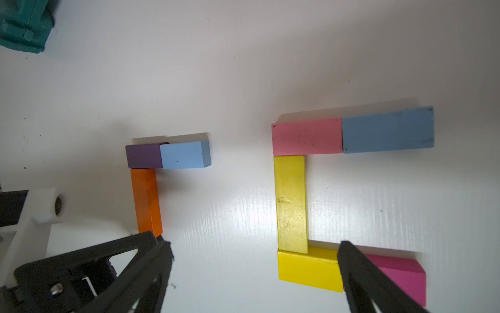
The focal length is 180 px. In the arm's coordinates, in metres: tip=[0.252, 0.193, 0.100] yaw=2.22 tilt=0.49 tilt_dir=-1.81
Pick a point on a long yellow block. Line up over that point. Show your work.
Long yellow block: pixel (291, 202)
Where the gripper would land: (278, 203)
Error right in the image ≈ 0.011 m
Error up in the image ≈ 0.002 m
Image right, in the arm's axes = (cos(yaw), sin(yaw)) = (cos(2.22), sin(2.22)) = (-0.605, 0.797)
Image up, in the arm's axes = (-sin(yaw), cos(yaw)) = (-0.797, -0.605)
Move = error right × image right + error up × image up = 0.011 × (-0.605, 0.797) + 0.002 × (-0.797, -0.605) = (-0.008, 0.008) m
Target = tip + move = (0.252, 0.193) + (-0.008, 0.008) = (0.244, 0.201) m
Distance to move = √((-0.008)² + 0.008²) = 0.011 m
Lined up before the move (within 0.02 m)? 0.011 < 0.02, so yes
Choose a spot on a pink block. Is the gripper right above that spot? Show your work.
Pink block: pixel (306, 136)
Where the gripper would land: (278, 203)
Error right in the image ≈ 0.024 m
Error up in the image ≈ 0.061 m
Image right, in the arm's axes = (cos(yaw), sin(yaw)) = (cos(2.22), sin(2.22)) = (-0.605, 0.797)
Image up, in the arm's axes = (-sin(yaw), cos(yaw)) = (-0.797, -0.605)
Move = error right × image right + error up × image up = 0.024 × (-0.605, 0.797) + 0.061 × (-0.797, -0.605) = (-0.063, -0.018) m
Target = tip + move = (0.252, 0.193) + (-0.063, -0.018) = (0.189, 0.175) m
Distance to move = √((-0.063)² + (-0.018)²) = 0.066 m
Lined up (within 0.02 m)? 0.066 ≥ 0.02, so no
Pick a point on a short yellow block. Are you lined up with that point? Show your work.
Short yellow block: pixel (307, 268)
Where the gripper would land: (278, 203)
Error right in the image ≈ 0.029 m
Error up in the image ≈ -0.057 m
Image right, in the arm's axes = (cos(yaw), sin(yaw)) = (cos(2.22), sin(2.22)) = (-0.605, 0.797)
Image up, in the arm's axes = (-sin(yaw), cos(yaw)) = (-0.797, -0.605)
Move = error right × image right + error up × image up = 0.029 × (-0.605, 0.797) + (-0.057) × (-0.797, -0.605) = (0.028, 0.058) m
Target = tip + move = (0.252, 0.193) + (0.028, 0.058) = (0.280, 0.251) m
Distance to move = √(0.028² + 0.058²) = 0.064 m
Lined up (within 0.02 m)? 0.064 ≥ 0.02, so no
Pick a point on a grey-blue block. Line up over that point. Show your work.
Grey-blue block: pixel (388, 129)
Where the gripper would land: (278, 203)
Error right in the image ≈ 0.085 m
Error up in the image ≈ 0.065 m
Image right, in the arm's axes = (cos(yaw), sin(yaw)) = (cos(2.22), sin(2.22)) = (-0.605, 0.797)
Image up, in the arm's axes = (-sin(yaw), cos(yaw)) = (-0.797, -0.605)
Move = error right × image right + error up × image up = 0.085 × (-0.605, 0.797) + 0.065 × (-0.797, -0.605) = (-0.103, 0.028) m
Target = tip + move = (0.252, 0.193) + (-0.103, 0.028) = (0.149, 0.221) m
Distance to move = √((-0.103)² + 0.028²) = 0.107 m
Lined up before the move (within 0.02 m)? 0.107 ≥ 0.02, so no
